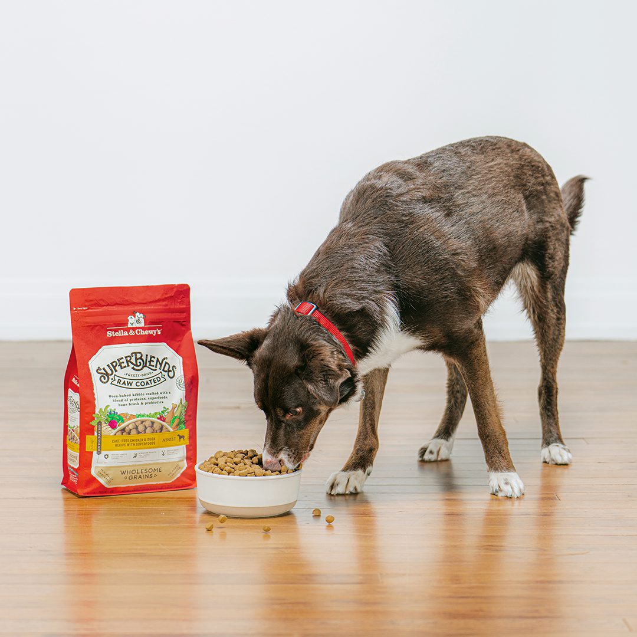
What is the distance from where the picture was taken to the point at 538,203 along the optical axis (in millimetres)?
3033

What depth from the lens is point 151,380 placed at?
2.61 meters

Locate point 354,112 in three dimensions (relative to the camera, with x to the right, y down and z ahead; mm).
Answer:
(239, -1378, 5809)

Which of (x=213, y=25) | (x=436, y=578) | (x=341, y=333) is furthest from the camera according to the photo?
(x=213, y=25)

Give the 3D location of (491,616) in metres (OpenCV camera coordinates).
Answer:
(0.35, 0.60, 1.76)

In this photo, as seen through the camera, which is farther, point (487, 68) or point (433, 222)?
point (487, 68)

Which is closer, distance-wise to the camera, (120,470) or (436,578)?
(436,578)

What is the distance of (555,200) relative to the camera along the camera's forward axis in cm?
310

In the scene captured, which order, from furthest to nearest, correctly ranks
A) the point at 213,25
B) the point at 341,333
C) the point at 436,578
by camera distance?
the point at 213,25
the point at 341,333
the point at 436,578

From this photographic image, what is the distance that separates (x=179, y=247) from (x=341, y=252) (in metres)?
3.51

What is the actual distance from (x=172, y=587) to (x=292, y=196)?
4.23 m

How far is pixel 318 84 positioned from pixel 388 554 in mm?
4241

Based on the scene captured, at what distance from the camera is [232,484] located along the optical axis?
2379mm

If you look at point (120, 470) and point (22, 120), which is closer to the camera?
point (120, 470)

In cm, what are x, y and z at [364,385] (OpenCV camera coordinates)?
(15, 22, 280)

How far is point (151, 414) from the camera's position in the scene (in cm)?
261

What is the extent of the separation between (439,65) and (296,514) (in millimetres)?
4070

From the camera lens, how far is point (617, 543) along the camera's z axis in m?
2.18

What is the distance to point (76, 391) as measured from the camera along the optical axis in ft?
8.48

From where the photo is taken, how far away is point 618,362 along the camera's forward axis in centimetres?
503

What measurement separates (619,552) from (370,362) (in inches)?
32.9

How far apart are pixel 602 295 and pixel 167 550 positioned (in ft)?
14.4

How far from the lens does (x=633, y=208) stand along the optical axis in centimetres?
583
